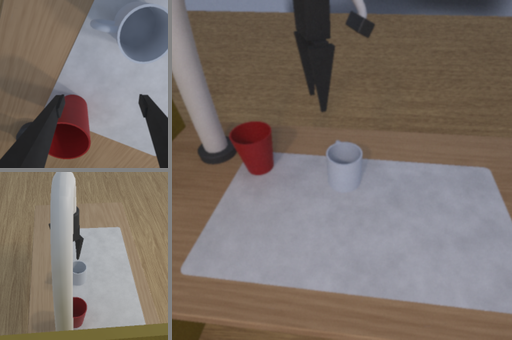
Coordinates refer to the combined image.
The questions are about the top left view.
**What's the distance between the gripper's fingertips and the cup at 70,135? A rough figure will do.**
22 centimetres

